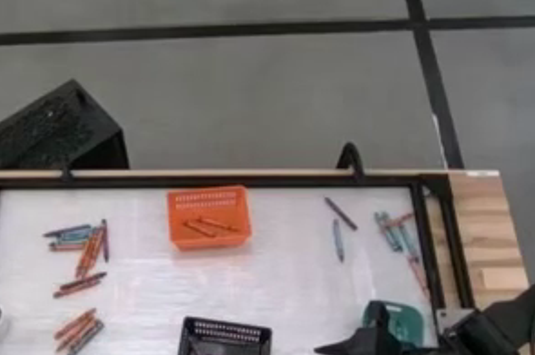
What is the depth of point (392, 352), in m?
0.765
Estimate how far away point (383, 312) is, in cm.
82.7
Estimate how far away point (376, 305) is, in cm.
82.8
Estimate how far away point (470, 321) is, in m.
0.724
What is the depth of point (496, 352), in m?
0.707
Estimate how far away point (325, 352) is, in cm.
86.1
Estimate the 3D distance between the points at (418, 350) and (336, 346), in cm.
11.6
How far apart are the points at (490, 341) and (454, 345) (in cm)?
4.2
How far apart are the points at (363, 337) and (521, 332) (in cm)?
18.7
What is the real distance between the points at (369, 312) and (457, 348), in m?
0.138
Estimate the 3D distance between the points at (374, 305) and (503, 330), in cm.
17.2
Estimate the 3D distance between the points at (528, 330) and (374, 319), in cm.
19.1
